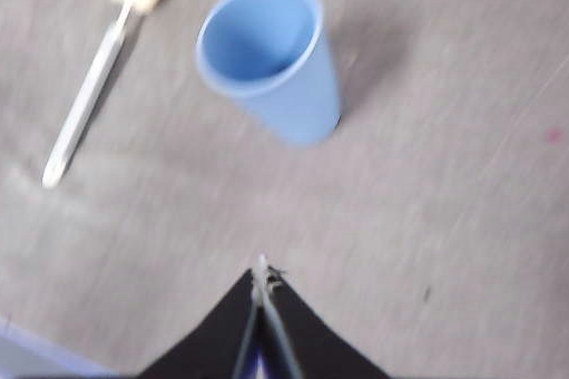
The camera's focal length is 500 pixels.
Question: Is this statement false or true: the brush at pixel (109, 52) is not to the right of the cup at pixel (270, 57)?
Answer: True.

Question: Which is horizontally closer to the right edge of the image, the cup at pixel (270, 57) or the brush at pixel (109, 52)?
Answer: The cup.

